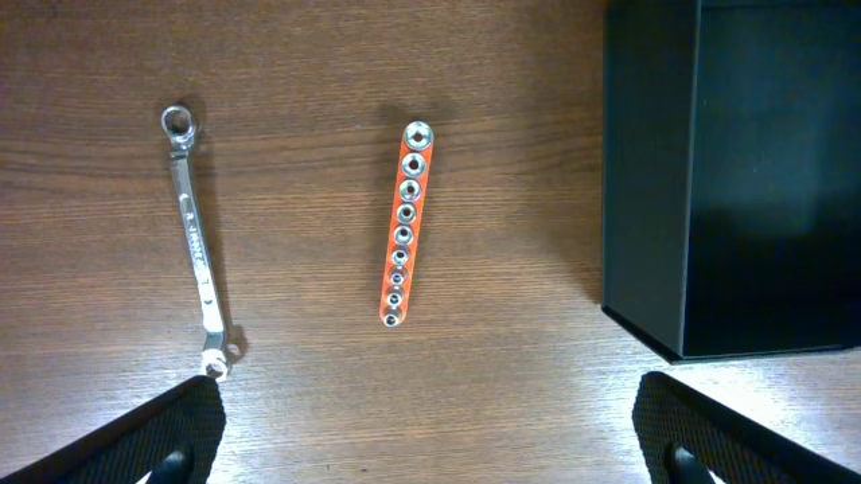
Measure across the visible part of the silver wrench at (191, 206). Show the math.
True size ≈ 17.0 cm
Endpoints: (175, 105), (219, 381)
Apparent size = √((219 - 175)² + (381 - 105)²) = 279 px
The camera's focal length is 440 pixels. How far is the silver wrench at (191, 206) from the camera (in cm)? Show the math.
Depth = focal length × true size / apparent size = 440 × 17.0 / 279 = 26.8 cm
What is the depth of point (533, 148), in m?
0.261
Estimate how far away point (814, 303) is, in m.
0.270
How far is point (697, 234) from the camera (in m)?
0.269
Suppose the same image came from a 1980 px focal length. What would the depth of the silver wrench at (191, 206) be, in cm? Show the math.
Depth = focal length × true size / apparent size = 1980 × 17.0 / 279 = 120.6 cm
